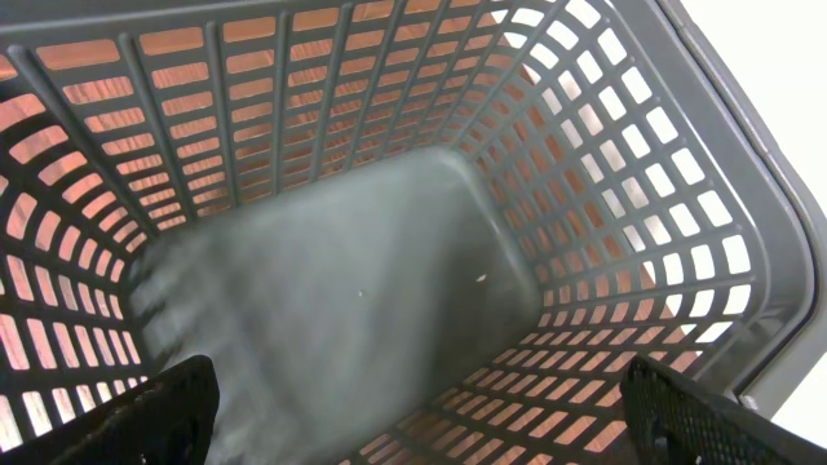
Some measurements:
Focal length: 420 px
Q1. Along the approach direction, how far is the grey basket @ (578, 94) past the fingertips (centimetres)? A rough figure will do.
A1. 30 cm

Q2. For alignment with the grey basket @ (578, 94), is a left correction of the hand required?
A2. nope

